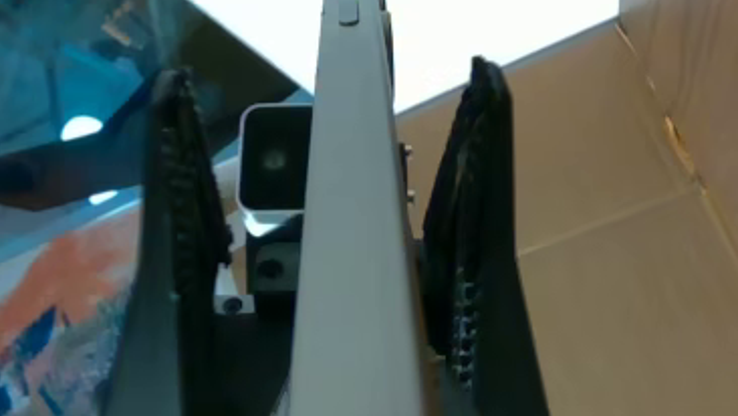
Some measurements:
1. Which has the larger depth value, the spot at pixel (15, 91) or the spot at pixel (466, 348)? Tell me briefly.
Farther: the spot at pixel (15, 91)
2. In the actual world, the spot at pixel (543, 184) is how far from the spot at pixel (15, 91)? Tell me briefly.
Around 0.571 metres, point to point.
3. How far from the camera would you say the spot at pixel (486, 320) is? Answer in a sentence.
I'd estimate 0.133 metres.
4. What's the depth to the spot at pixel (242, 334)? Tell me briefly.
Around 0.177 metres.
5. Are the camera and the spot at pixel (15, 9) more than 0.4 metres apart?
Yes.
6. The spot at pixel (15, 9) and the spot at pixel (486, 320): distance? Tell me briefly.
About 0.524 metres, straight-line.
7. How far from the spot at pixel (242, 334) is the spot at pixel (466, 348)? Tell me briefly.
Somewhere around 0.068 metres.
